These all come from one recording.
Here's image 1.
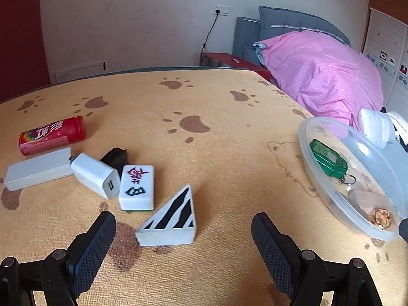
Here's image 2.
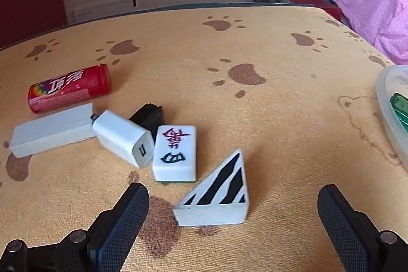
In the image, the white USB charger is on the left.
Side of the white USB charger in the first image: left.
